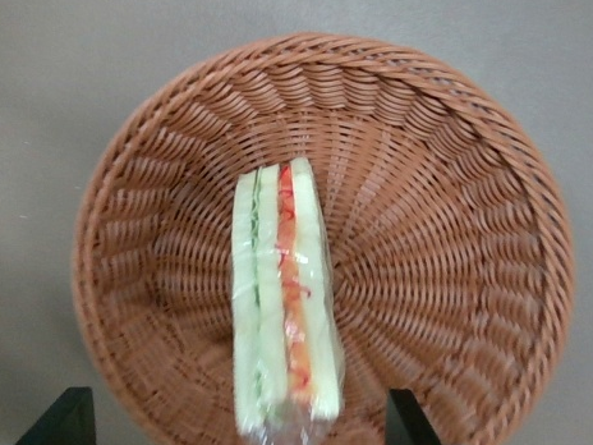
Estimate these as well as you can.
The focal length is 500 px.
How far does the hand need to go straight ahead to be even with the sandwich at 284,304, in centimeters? 8.7 cm.
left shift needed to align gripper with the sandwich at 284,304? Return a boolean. False
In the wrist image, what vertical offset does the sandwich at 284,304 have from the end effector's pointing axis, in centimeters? Up by 0.4 cm.
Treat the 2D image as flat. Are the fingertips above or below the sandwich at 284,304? Below.
